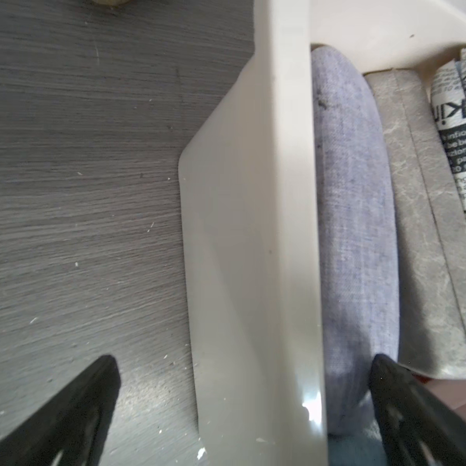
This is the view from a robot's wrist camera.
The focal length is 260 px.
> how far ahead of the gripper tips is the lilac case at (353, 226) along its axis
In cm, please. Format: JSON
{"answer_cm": 2.6}
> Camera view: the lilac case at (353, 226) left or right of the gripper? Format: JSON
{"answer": "right"}
